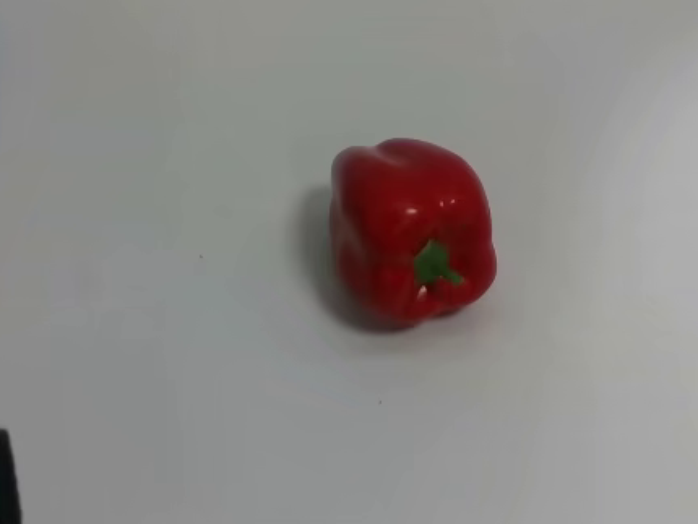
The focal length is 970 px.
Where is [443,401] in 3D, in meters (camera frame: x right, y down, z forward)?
(0.042, 0.062, 0.433)

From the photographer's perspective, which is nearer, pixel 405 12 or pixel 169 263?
pixel 169 263

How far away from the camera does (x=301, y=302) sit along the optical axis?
0.467 metres

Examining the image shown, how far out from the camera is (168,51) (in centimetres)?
58.7

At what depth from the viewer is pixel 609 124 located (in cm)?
54.8

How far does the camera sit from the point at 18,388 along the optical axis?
436 millimetres

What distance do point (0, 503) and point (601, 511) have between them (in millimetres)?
329

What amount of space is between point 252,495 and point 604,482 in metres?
0.146

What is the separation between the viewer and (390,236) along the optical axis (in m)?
0.417

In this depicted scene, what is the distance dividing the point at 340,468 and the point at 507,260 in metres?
0.140

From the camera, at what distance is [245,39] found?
595 millimetres

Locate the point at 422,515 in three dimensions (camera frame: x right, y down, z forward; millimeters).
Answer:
(30, 103, 399)

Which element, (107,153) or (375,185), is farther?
(107,153)

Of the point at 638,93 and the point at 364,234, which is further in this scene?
the point at 638,93

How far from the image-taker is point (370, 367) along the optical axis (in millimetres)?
445

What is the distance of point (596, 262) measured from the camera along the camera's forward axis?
1.588ft

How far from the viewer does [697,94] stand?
0.563 metres

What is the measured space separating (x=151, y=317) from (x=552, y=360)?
0.615ft

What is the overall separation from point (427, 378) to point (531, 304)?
6.7 centimetres

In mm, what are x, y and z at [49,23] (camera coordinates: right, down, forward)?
(-183, -146, 604)
